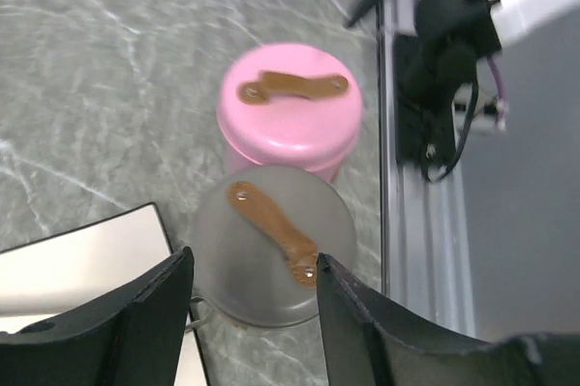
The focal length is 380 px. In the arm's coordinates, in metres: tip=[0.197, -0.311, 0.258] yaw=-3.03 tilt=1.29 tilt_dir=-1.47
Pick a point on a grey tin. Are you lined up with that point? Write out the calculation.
Grey tin: at (276, 242)
Where the gripper would land if it went straight down: (252, 299)
Offset right in the image: about 0.014 m
Offset up in the image: about 0.034 m
Image right, in the arm's axes = (cos(yaw), sin(yaw)) = (cos(-3.03), sin(-3.03)) = (-0.994, -0.111)
Image up, in the arm's axes = (-sin(yaw), cos(yaw)) = (0.111, -0.994)
Move = offset right * image right + offset up * image up = 0.014 * (-0.994, -0.111) + 0.034 * (0.111, -0.994) = (-0.010, -0.035) m
Target = tip + move = (0.197, -0.311) + (-0.010, -0.035) = (0.187, -0.346) m
Length of the move = sqrt((-0.010)^2 + (-0.035)^2) = 0.036 m
Lined up (within 0.02 m)? 0.036 >= 0.02, so no
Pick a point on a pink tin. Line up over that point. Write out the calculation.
Pink tin: at (290, 103)
Where the gripper would land if it went straight down: (252, 299)
Offset right in the image: about 0.023 m
Offset up in the image: about 0.138 m
Image right, in the arm's axes = (cos(yaw), sin(yaw)) = (cos(-3.03), sin(-3.03)) = (-0.994, -0.111)
Image up, in the arm's axes = (-sin(yaw), cos(yaw)) = (0.111, -0.994)
Move = offset right * image right + offset up * image up = 0.023 * (-0.994, -0.111) + 0.138 * (0.111, -0.994) = (-0.008, -0.140) m
Target = tip + move = (0.197, -0.311) + (-0.008, -0.140) = (0.189, -0.451) m
Length of the move = sqrt((-0.008)^2 + (-0.140)^2) = 0.140 m
Lined up to begin with (within 0.02 m)? 0.140 >= 0.02, so no
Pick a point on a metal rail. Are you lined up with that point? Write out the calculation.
Metal rail: at (425, 224)
Where the gripper would land if it went straight down: (252, 299)
Offset right in the image: about 0.190 m
Offset up in the image: about 0.117 m
Image right, in the arm's axes = (cos(yaw), sin(yaw)) = (cos(-3.03), sin(-3.03)) = (-0.994, -0.111)
Image up, in the arm's axes = (-sin(yaw), cos(yaw)) = (0.111, -0.994)
Move = offset right * image right + offset up * image up = 0.190 * (-0.994, -0.111) + 0.117 * (0.111, -0.994) = (-0.176, -0.137) m
Target = tip + move = (0.197, -0.311) + (-0.176, -0.137) = (0.021, -0.448) m
Length of the move = sqrt((-0.176)^2 + (-0.137)^2) = 0.223 m
Lined up (within 0.02 m)? 0.223 >= 0.02, so no
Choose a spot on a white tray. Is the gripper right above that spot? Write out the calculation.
White tray: at (67, 272)
Where the gripper would land if it went straight down: (252, 299)
Offset right in the image: about -0.181 m
Offset up in the image: about 0.049 m
Image right, in the arm's axes = (cos(yaw), sin(yaw)) = (cos(-3.03), sin(-3.03)) = (-0.994, -0.111)
Image up, in the arm's axes = (-sin(yaw), cos(yaw)) = (0.111, -0.994)
Move = offset right * image right + offset up * image up = -0.181 * (-0.994, -0.111) + 0.049 * (0.111, -0.994) = (0.185, -0.029) m
Target = tip + move = (0.197, -0.311) + (0.185, -0.029) = (0.382, -0.340) m
Length of the move = sqrt(0.185^2 + (-0.029)^2) = 0.187 m
Lined up (within 0.02 m)? 0.187 >= 0.02, so no
